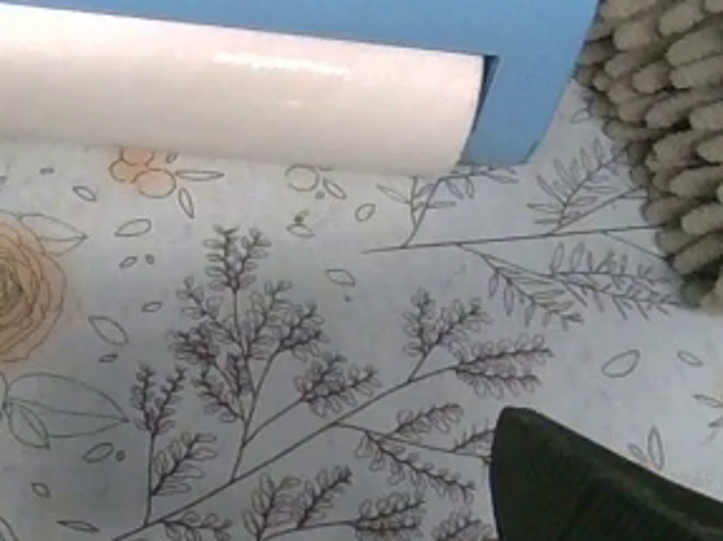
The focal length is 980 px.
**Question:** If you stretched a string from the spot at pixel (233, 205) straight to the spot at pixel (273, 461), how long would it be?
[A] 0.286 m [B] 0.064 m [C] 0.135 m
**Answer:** [B]

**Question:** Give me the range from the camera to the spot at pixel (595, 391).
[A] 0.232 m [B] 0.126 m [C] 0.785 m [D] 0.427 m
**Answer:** [A]

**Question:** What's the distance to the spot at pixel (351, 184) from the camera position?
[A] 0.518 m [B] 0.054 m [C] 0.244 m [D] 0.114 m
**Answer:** [C]

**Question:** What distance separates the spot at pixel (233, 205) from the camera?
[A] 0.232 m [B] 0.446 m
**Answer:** [A]

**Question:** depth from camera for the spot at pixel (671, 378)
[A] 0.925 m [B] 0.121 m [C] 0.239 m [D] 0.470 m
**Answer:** [C]

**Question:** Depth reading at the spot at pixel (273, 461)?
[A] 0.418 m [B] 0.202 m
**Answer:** [B]

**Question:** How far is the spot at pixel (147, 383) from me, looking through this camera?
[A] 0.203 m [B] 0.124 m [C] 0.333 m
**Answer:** [A]

